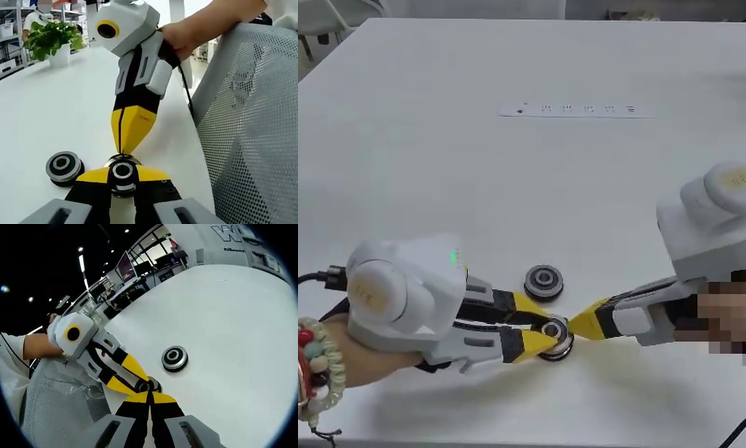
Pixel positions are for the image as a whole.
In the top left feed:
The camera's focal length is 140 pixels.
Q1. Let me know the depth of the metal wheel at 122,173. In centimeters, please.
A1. 12.5

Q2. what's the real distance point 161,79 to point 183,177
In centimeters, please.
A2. 10.5

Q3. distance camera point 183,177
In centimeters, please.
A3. 13.8

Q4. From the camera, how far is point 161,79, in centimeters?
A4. 13.2

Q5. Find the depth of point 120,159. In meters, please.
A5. 0.133

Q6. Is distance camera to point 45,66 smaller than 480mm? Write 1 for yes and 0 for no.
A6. 0

